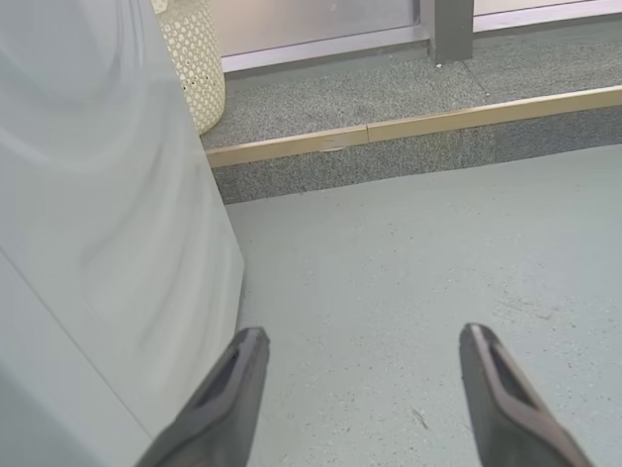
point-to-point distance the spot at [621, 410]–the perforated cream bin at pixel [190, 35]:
33.4 in
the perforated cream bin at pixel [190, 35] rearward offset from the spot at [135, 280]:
16.9 in
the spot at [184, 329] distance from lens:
20.5 in
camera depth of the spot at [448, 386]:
23.3 in
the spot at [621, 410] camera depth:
20.5 in
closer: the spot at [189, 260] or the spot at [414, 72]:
the spot at [189, 260]
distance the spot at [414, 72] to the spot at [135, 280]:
32.0 in
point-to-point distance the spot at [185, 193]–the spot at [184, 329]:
6.5 in
